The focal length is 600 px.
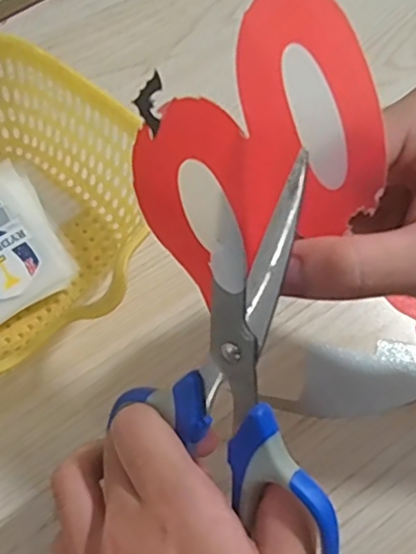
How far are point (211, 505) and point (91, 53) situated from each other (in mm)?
320

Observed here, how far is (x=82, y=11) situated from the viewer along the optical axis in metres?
0.43

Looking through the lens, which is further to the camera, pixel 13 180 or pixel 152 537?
pixel 13 180

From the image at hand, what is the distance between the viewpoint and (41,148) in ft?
1.22

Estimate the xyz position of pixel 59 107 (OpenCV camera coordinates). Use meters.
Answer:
(-0.086, -0.098, 0.343)

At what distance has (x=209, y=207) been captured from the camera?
200mm

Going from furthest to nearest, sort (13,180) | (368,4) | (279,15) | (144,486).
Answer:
(368,4) → (13,180) → (144,486) → (279,15)

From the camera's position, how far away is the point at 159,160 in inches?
7.69

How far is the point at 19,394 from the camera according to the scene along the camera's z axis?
1.055 feet

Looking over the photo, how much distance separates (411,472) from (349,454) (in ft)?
0.11

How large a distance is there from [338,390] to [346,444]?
0.03m

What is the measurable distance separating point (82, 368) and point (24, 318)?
4.6 cm

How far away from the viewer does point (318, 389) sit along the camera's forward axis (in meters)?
0.33

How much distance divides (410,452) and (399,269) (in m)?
0.17

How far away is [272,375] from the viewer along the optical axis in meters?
0.33

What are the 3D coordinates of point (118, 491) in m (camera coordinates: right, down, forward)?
(-0.034, 0.083, 0.228)

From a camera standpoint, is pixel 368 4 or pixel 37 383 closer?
pixel 37 383

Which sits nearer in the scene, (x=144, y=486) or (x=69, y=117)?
(x=144, y=486)

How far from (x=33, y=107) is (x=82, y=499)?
0.23 m

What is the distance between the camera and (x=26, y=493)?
0.997 ft

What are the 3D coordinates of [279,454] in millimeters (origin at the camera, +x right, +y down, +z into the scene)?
(25, 64, 216)

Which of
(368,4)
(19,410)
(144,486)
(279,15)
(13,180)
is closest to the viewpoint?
(279,15)

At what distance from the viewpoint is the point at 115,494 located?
228 millimetres
